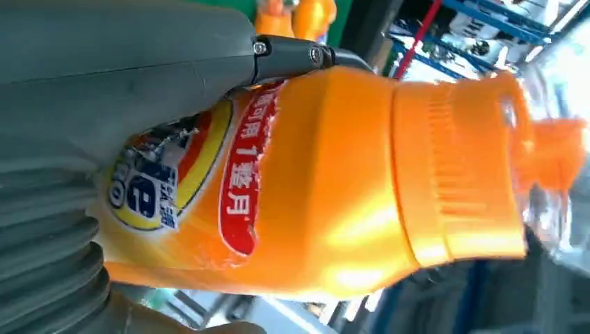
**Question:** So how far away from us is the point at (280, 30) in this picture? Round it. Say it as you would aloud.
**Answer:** forty-three centimetres

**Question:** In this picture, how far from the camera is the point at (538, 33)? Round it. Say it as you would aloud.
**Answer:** two hundred seventeen centimetres

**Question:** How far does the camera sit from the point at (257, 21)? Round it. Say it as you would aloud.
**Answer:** forty-three centimetres

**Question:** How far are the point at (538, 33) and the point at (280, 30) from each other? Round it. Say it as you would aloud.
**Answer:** two hundred sixty-two centimetres

